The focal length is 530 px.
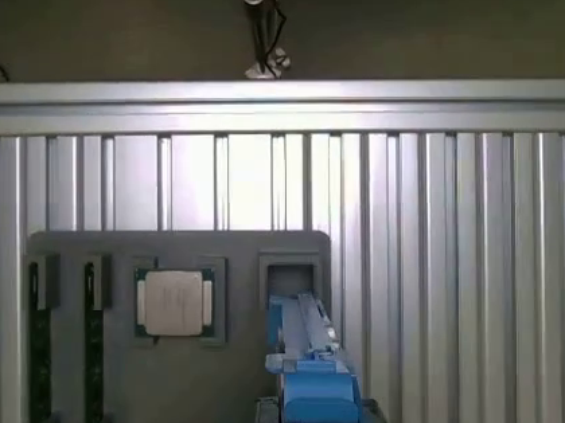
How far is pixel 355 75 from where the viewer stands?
116.2cm

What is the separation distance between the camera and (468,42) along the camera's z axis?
3.841 ft

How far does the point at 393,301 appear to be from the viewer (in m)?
0.36

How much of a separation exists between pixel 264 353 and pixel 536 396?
190mm

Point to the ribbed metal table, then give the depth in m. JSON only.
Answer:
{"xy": [518, 285], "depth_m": 0.367}

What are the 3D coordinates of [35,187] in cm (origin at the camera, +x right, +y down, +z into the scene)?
(-17.1, -1.7, 36.3)

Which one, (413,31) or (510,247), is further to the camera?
(413,31)

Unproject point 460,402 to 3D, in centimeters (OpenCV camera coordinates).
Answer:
(12.2, 13.1, 36.4)

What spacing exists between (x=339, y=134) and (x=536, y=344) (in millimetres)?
198

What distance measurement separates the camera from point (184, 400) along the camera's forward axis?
1.160 feet

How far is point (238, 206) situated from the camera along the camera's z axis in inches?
14.37

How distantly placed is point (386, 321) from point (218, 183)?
0.491 feet

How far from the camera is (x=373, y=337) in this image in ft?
1.19

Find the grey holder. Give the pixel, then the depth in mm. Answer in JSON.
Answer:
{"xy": [182, 257], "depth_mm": 354}

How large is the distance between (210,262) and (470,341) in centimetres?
18.5

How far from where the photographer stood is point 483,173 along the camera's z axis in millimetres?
369

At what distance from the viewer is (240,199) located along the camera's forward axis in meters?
0.36

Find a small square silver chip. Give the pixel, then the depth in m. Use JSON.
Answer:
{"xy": [175, 302], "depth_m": 0.341}

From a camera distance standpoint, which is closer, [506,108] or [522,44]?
[506,108]

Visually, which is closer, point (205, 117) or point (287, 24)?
point (205, 117)
